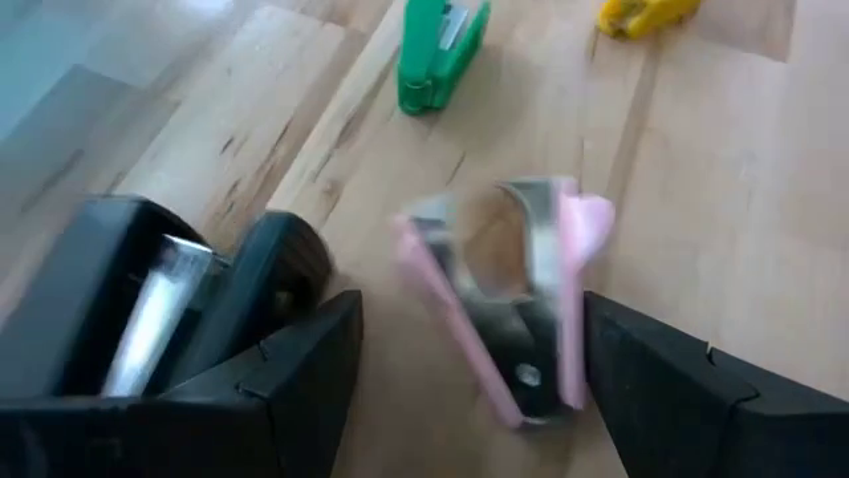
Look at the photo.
Where does the black stapler at x=158, y=299 sit, left or right, with respect to the gripper?

left

how do i move the hand so it points straight at the pink staple remover at x=512, y=304, left/right and up/down
Round it.

1 cm right, 1 cm up

How far from the camera would you say the pink staple remover at x=512, y=304 is? Round it.

10 cm

